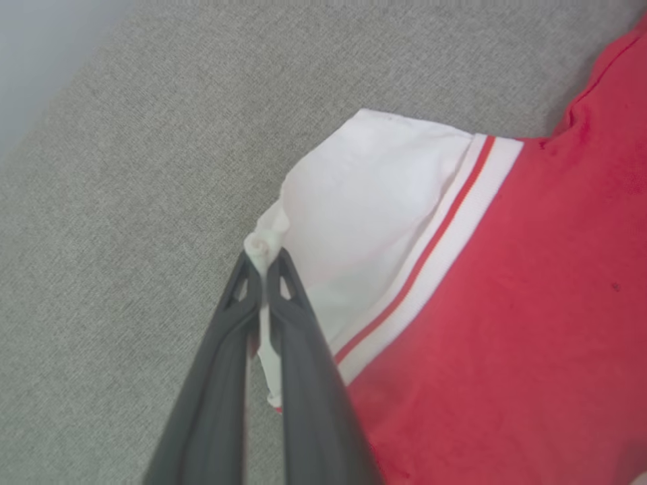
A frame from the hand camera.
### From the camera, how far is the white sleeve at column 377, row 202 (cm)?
approximately 16 cm

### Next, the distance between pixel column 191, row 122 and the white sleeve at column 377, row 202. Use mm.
approximately 114 mm

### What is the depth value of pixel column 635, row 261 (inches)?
approximately 6 in

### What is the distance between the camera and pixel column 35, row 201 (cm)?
approximately 18 cm

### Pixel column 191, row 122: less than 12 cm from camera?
no

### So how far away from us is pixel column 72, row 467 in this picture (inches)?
approximately 6 in

